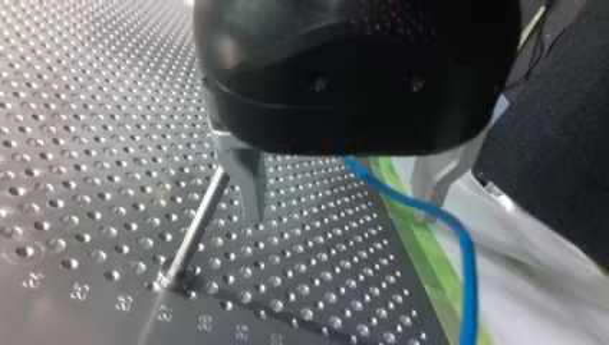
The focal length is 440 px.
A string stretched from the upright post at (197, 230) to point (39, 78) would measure 217 mm.
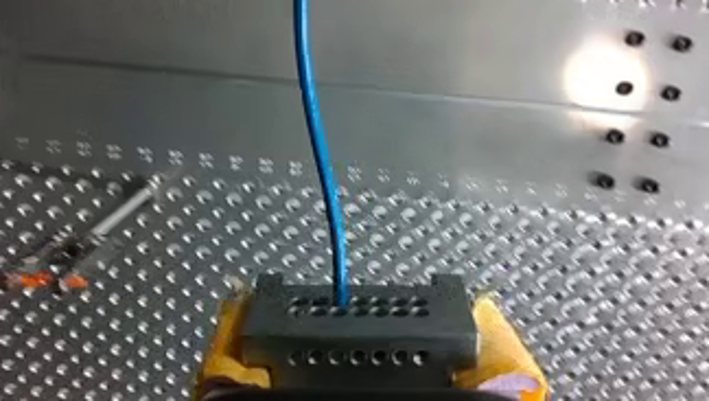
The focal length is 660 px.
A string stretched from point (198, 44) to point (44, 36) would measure 96 mm.
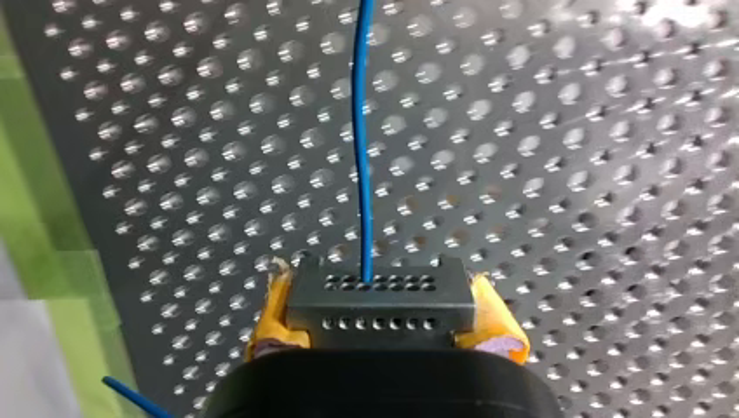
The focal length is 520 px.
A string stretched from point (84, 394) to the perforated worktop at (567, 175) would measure 300 mm.
